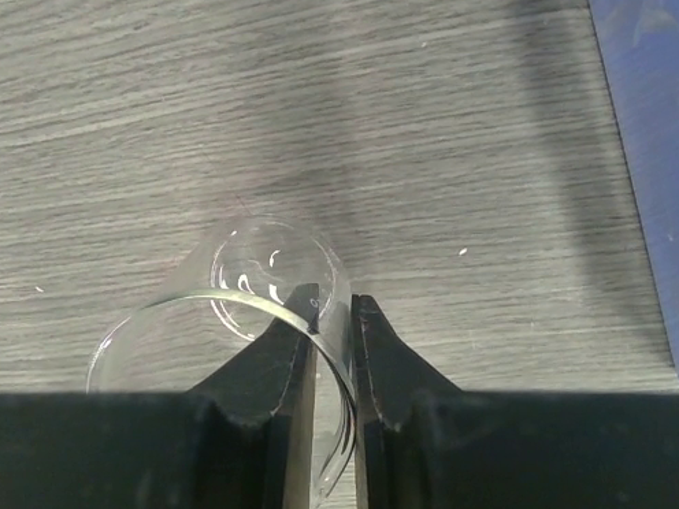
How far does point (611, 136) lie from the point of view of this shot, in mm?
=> ~155 mm
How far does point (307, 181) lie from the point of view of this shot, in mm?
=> ~171 mm
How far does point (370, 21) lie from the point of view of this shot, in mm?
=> ~153 mm
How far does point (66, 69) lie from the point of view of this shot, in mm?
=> ~170 mm
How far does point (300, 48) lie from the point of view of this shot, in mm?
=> ~158 mm
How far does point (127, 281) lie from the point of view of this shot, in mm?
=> ~192 mm
